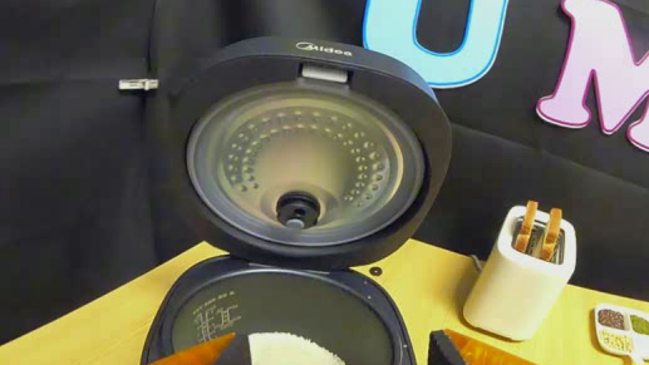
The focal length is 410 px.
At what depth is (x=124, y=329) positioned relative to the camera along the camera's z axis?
17.93 inches

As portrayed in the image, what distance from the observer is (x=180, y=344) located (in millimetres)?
305

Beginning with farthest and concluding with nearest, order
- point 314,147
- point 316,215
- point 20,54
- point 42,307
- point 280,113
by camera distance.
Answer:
point 42,307
point 20,54
point 316,215
point 314,147
point 280,113

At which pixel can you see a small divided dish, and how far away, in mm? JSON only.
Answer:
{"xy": [627, 327], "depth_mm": 511}

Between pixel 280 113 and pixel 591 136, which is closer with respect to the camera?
pixel 280 113

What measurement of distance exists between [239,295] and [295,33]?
2.230ft

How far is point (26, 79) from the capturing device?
0.628 metres

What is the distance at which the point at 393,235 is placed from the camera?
0.378 meters

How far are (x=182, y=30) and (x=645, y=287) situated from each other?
4.438 feet

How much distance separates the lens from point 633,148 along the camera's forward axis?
0.630 metres

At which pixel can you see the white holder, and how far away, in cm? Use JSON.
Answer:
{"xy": [522, 286], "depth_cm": 49.0}

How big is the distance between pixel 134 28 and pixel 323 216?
80.5 centimetres

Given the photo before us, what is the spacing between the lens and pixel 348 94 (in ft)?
0.888

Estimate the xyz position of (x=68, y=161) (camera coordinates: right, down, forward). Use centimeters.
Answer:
(-59.4, -4.4, 79.2)

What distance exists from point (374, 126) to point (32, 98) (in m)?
0.754

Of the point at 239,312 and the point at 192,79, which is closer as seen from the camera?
the point at 192,79

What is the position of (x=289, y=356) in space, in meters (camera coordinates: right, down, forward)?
(-0.040, 0.220, 0.406)

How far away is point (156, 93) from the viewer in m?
0.962

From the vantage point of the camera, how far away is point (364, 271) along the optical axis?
0.675 metres
